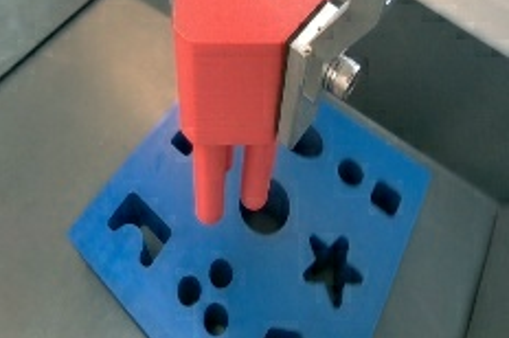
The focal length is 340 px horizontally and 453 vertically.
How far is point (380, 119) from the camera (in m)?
0.386
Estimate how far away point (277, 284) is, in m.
0.264
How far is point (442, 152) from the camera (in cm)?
35.7
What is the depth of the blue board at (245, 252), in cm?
27.1
